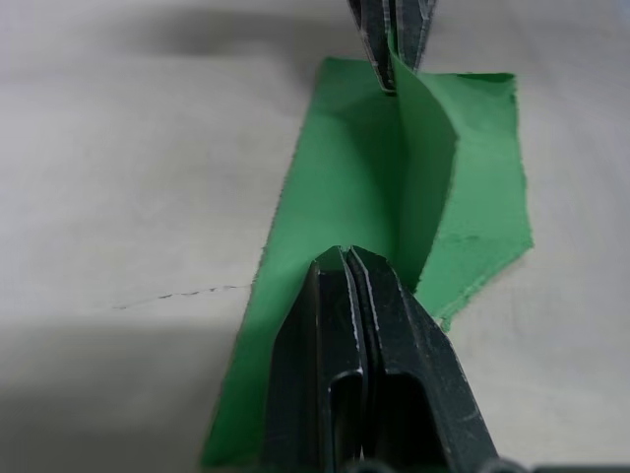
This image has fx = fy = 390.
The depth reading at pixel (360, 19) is 11.7 cm.
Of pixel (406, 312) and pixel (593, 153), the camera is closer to pixel (406, 312).
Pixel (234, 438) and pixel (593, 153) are 13.0 cm apart.
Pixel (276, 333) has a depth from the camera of 8.6 cm.
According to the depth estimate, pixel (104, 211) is 11.1 cm from the camera.
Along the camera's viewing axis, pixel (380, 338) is 6.2 cm out.
